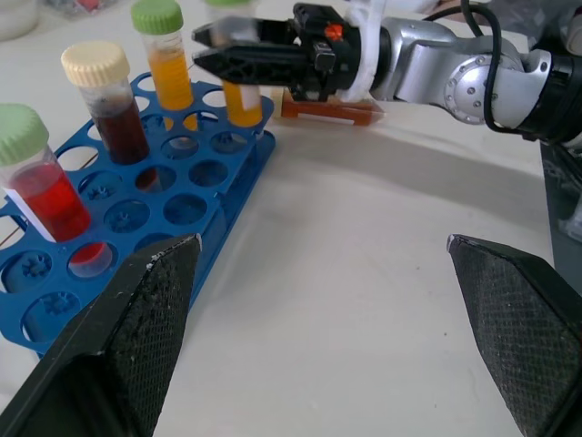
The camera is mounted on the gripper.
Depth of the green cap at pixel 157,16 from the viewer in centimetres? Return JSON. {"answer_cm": 24.2}
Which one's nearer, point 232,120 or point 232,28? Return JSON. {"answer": "point 232,28"}
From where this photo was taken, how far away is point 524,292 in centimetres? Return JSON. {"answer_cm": 6.9}
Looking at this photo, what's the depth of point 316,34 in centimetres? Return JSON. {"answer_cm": 24.0}
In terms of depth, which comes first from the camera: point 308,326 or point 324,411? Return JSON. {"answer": "point 324,411"}
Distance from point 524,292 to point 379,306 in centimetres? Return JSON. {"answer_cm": 18.5}
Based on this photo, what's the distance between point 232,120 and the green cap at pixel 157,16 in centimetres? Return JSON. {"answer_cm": 8.7}
